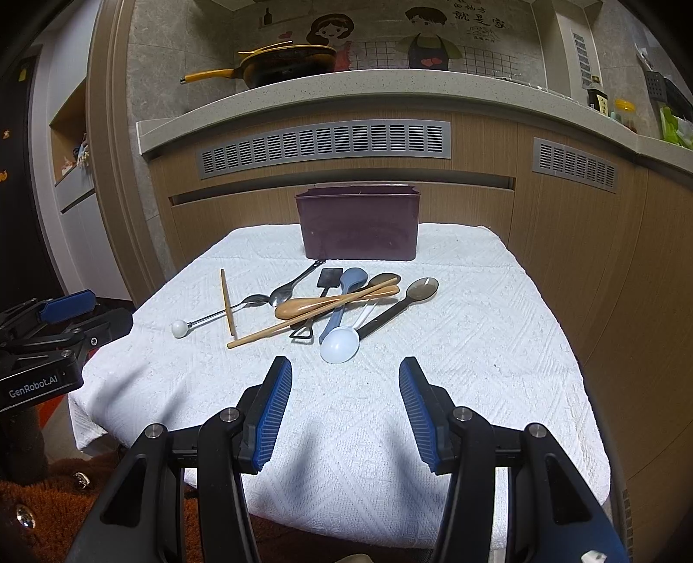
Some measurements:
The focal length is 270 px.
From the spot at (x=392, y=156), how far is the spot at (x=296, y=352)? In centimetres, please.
Around 43.1 centimetres.
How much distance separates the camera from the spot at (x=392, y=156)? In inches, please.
Around 19.6 inches.
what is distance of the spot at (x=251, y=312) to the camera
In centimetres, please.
Around 31.5 centimetres.
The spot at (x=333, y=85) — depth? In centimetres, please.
Around 41.9 centimetres.
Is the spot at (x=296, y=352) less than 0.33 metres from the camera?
Yes.
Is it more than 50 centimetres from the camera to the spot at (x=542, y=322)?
No.
